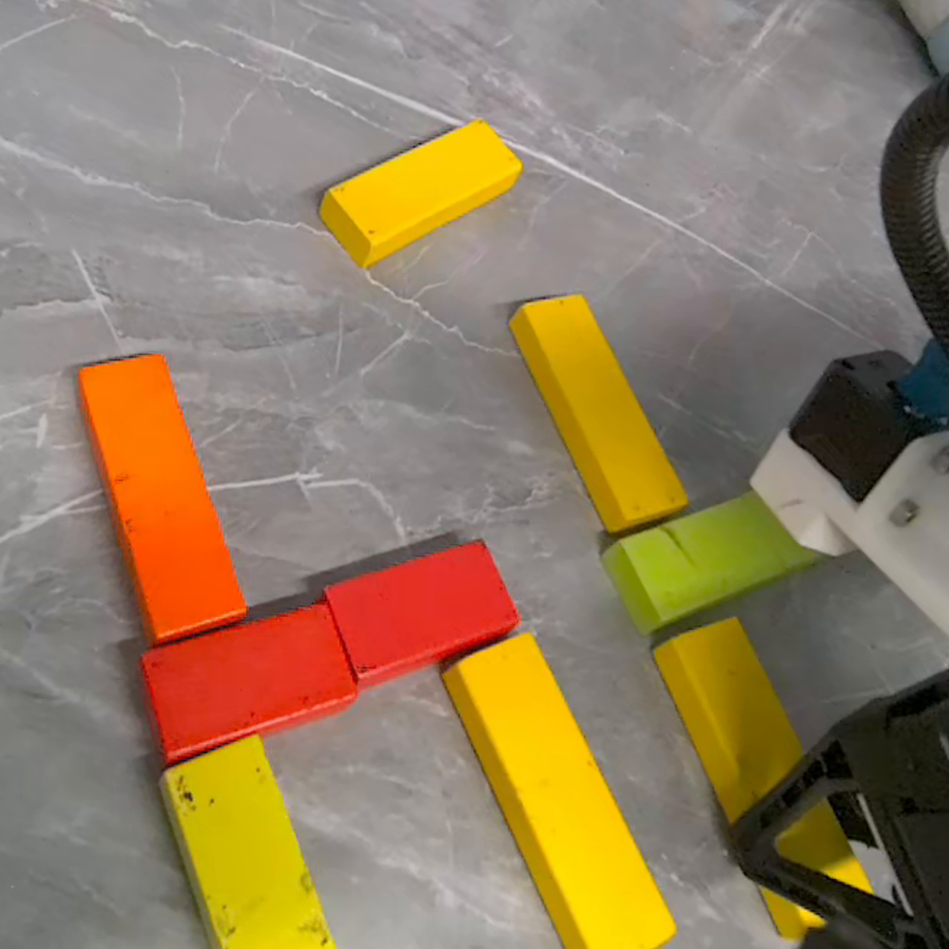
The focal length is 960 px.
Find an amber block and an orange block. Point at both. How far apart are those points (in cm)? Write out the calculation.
Amber block: pixel (557, 805), depth ≈ 28.7 cm
Orange block: pixel (159, 493), depth ≈ 29.9 cm
Gap in the image plane ≈ 14.9 cm
Depth gap = 29.9 - 28.7 = 1.2 cm
Distance = √(gap in the image plane² + depth gap²) = √(14.9² + 1.2²) = 14.9 cm
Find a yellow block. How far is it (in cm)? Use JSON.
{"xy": [272, 942], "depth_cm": 24.9}
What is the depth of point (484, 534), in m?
0.341
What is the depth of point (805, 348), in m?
0.434
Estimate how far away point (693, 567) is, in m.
0.341
